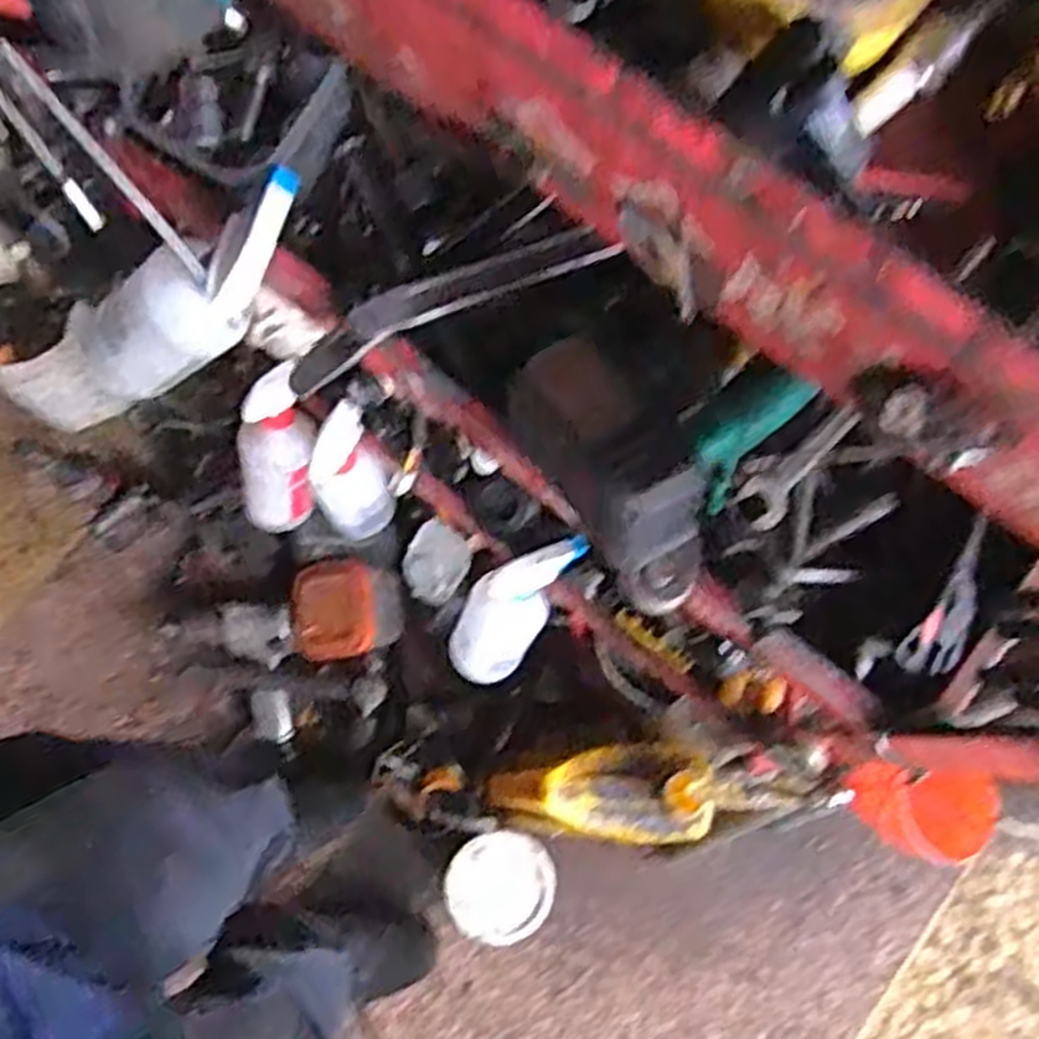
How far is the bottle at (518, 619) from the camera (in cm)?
90.4
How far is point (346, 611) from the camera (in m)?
1.179
